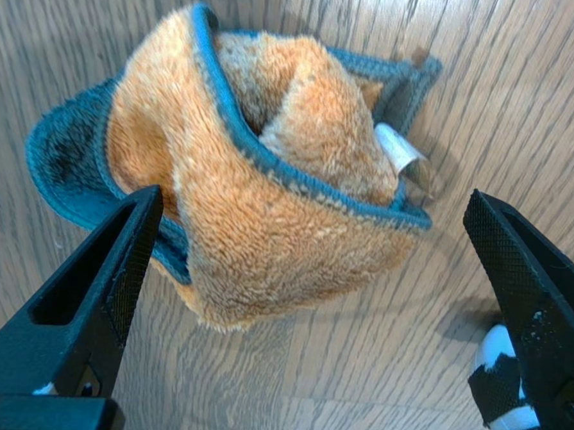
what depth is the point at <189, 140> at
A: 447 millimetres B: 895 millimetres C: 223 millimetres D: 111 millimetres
D
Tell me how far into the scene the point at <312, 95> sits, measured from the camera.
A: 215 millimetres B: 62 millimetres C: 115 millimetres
C
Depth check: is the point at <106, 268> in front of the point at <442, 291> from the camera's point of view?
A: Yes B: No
A
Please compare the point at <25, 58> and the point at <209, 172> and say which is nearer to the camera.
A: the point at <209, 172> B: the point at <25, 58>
A
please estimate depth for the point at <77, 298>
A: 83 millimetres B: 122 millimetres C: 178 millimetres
A
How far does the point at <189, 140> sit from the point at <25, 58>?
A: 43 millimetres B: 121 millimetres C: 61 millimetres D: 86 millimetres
D
